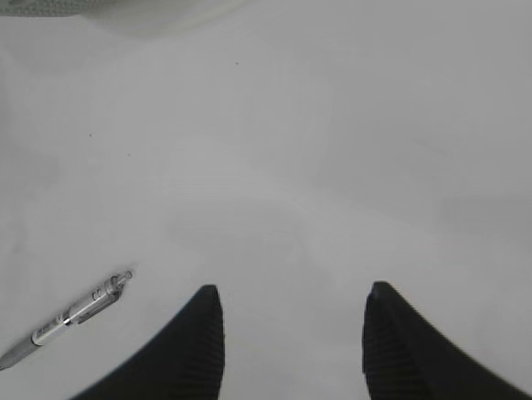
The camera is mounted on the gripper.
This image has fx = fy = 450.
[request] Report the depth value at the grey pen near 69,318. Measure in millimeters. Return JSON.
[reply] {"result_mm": 328}
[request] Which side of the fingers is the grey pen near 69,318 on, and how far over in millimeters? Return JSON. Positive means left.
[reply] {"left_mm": 157}
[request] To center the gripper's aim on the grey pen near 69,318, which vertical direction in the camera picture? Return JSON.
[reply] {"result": "down"}
